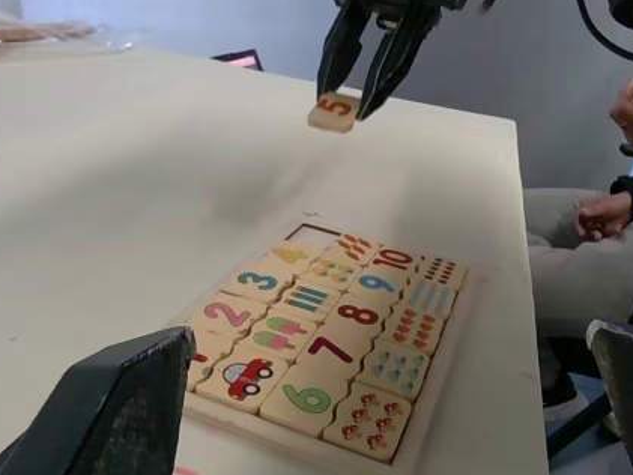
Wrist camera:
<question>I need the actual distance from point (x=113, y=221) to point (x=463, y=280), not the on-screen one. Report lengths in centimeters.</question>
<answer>22.1 cm</answer>
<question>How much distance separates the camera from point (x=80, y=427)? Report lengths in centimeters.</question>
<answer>6.4 cm</answer>
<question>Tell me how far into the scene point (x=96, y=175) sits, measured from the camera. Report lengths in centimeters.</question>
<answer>43.7 cm</answer>
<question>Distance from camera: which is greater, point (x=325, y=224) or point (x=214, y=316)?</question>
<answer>point (x=325, y=224)</answer>
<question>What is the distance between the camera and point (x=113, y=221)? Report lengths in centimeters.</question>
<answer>37.4 cm</answer>
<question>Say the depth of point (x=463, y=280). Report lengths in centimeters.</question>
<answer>36.6 cm</answer>
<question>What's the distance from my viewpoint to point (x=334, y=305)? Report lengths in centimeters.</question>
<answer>31.4 cm</answer>
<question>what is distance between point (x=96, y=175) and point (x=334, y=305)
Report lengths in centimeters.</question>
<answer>22.4 cm</answer>
